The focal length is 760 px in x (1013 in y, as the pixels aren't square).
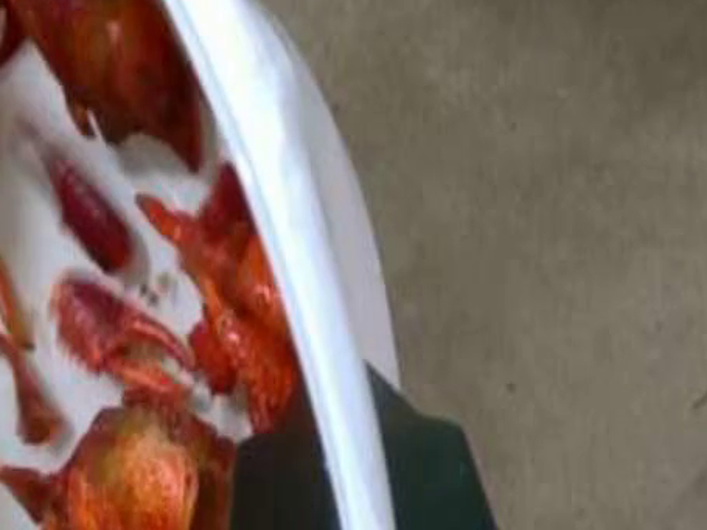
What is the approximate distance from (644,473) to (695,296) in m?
0.131

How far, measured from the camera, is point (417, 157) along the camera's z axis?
2.647 feet

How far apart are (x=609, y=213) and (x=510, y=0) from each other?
7.33 inches

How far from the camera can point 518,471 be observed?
2.491ft

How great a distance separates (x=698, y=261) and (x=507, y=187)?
17.9 centimetres

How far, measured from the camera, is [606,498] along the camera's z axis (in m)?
0.738

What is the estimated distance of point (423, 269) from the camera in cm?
79.7

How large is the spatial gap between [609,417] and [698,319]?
0.102 meters

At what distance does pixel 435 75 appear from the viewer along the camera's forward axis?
31.83 inches

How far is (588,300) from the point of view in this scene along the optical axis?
2.483 feet

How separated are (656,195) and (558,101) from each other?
0.112 metres

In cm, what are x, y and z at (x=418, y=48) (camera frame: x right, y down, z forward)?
(6.5, -16.5, 81.5)

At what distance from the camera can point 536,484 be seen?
29.70 inches

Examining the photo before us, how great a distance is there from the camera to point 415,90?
813 millimetres

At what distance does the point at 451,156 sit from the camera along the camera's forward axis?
80.0 centimetres

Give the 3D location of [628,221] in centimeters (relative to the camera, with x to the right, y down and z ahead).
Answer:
(25.6, -2.8, 75.3)

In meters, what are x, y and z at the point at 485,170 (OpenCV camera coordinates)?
(0.130, -0.069, 0.790)

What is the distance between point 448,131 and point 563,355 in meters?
0.203
